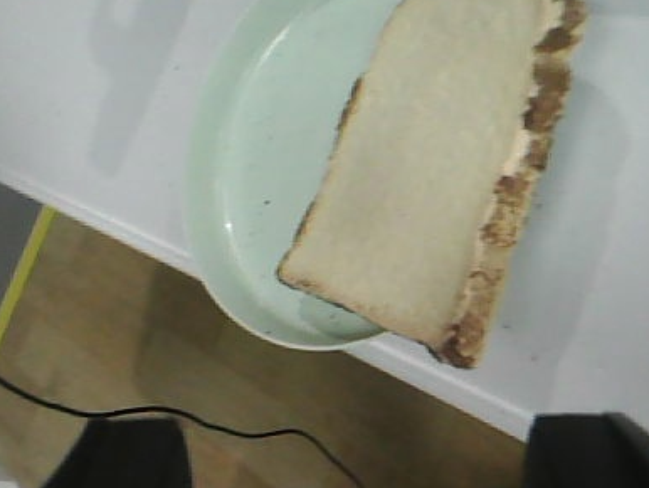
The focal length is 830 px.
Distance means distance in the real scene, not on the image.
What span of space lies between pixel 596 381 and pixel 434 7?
15.1 cm

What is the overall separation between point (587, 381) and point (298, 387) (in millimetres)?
1084

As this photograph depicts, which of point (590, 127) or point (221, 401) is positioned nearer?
point (590, 127)

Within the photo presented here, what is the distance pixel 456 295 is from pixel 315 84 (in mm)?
158

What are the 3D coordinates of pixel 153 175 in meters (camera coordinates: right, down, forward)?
(-0.093, -0.037, 0.452)

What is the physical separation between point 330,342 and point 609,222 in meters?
0.118

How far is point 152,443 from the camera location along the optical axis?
0.105 meters

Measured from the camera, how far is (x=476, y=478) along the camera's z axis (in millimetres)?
1138

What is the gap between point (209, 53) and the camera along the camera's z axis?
0.451m

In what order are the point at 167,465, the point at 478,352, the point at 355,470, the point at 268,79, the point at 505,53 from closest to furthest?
the point at 167,465 < the point at 478,352 < the point at 505,53 < the point at 268,79 < the point at 355,470

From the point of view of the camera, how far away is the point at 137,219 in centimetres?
45.2

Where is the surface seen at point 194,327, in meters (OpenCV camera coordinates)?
(-0.237, 0.151, 1.507)

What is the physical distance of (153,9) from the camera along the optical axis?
493 mm

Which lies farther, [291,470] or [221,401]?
[221,401]

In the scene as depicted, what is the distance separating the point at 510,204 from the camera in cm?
26.9

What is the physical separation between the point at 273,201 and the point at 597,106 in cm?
15.1

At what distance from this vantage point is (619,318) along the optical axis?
28.0cm

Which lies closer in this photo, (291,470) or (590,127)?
(590,127)

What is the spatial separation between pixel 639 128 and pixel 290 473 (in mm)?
1097

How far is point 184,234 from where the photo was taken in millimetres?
427

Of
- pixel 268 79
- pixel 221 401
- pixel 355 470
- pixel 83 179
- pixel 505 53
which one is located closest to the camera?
pixel 505 53

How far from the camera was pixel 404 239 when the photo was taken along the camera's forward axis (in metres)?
0.299

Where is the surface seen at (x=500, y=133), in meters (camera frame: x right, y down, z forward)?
(0.060, -0.037, 0.281)
